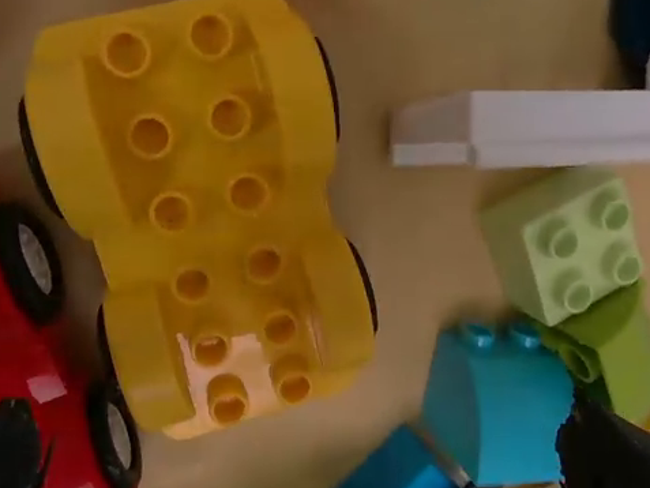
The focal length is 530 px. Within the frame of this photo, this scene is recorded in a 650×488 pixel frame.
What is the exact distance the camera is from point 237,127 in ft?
0.356

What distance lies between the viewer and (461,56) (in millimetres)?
144

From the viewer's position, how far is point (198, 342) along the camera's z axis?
11.6 centimetres

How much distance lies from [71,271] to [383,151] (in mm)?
87

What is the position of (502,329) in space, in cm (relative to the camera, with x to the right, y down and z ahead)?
(5.5, 2.7, 17.0)

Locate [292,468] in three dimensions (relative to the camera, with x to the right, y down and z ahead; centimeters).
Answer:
(-1.0, 6.9, 16.4)

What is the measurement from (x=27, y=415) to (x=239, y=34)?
0.081 meters

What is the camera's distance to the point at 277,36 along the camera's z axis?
0.339 ft

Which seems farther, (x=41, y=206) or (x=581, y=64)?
(x=581, y=64)

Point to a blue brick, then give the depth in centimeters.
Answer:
(500, 404), 15.0 centimeters

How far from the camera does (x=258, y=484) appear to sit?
0.162 m

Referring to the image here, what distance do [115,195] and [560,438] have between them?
94 millimetres

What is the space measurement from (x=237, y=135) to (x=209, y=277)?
0.031m

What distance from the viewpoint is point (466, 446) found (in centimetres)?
15.2

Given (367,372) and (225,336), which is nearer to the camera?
(225,336)

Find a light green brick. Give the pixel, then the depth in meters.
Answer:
(567,246), 0.145 meters

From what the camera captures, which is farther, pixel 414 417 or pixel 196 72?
pixel 414 417

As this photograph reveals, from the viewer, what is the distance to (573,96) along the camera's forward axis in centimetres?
11.2

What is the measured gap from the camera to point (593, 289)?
150 mm
